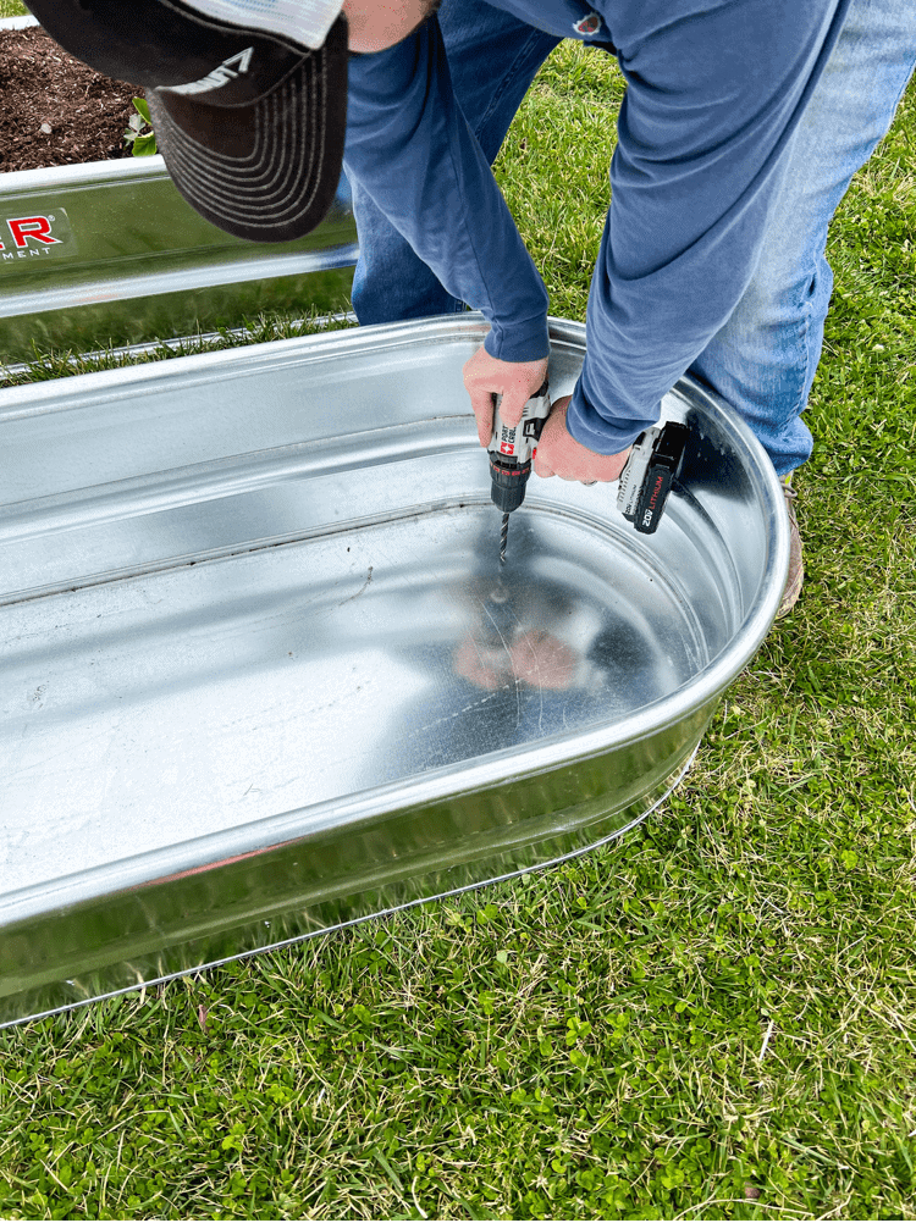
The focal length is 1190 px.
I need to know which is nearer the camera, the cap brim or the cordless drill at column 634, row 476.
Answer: The cap brim.
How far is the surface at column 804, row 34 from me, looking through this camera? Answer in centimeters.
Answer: Around 71.9 cm.
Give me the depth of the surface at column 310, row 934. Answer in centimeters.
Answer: Around 114.8 cm.
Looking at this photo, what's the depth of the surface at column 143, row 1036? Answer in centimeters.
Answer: Around 110.9 cm.
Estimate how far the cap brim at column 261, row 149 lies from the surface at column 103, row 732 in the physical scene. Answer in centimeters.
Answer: Around 69.6 cm.
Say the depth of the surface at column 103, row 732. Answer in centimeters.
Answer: Around 127.4 cm.
